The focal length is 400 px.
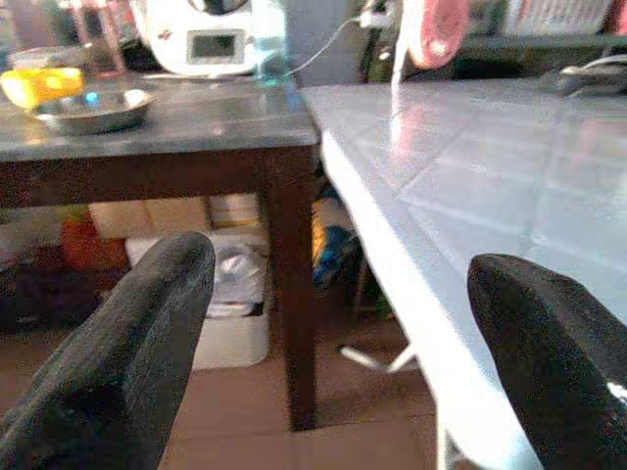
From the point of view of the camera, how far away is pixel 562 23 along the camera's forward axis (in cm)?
82.9

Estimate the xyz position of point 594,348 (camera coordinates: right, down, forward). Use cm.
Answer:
(4.5, 1.9, 6.3)

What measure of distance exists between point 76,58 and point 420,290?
3.209 ft

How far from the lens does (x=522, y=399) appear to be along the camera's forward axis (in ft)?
0.26

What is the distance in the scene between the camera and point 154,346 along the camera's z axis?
0.07 meters

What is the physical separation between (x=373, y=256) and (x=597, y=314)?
25.3 cm

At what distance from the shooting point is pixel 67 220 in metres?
1.15

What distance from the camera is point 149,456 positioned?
68 mm

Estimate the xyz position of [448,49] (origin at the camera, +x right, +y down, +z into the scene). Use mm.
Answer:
(262, -358, 773)

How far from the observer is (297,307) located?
72.0 centimetres

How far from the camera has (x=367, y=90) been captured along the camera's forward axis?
0.77 metres

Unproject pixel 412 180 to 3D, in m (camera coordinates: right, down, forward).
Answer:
(0.092, -0.048, 0.371)

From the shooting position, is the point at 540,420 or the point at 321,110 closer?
the point at 540,420

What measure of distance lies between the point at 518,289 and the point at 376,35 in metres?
1.04

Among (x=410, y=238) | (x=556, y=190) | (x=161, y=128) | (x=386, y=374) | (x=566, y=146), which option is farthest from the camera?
(x=386, y=374)

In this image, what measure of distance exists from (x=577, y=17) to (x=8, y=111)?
3.642 feet

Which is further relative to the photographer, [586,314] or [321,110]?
[321,110]

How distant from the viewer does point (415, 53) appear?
762mm

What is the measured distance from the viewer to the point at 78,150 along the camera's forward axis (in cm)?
50.9

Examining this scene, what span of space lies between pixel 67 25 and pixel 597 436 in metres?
1.28

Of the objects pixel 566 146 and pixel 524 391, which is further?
pixel 566 146

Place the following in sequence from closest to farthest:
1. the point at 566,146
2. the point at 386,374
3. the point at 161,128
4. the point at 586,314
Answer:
the point at 586,314
the point at 566,146
the point at 161,128
the point at 386,374

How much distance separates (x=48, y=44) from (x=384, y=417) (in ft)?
4.17
